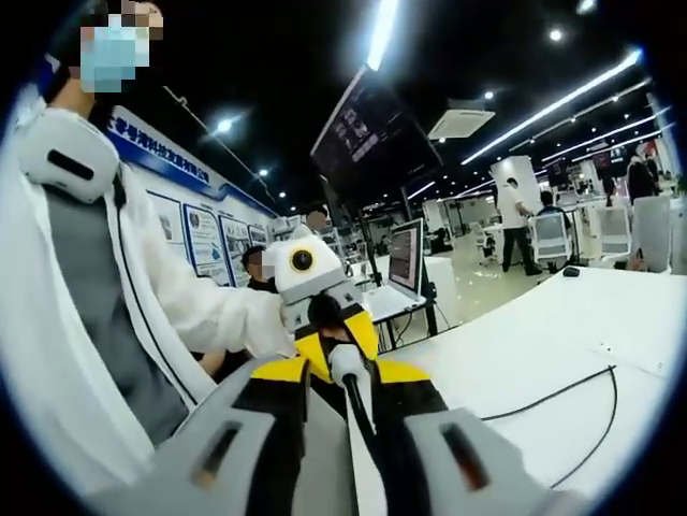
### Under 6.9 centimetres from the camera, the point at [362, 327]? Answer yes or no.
no

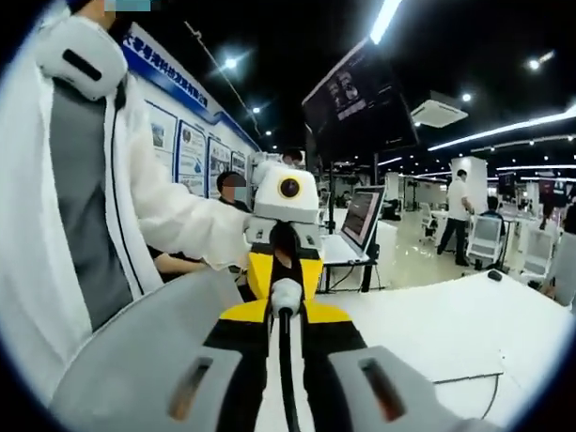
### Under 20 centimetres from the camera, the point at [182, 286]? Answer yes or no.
no

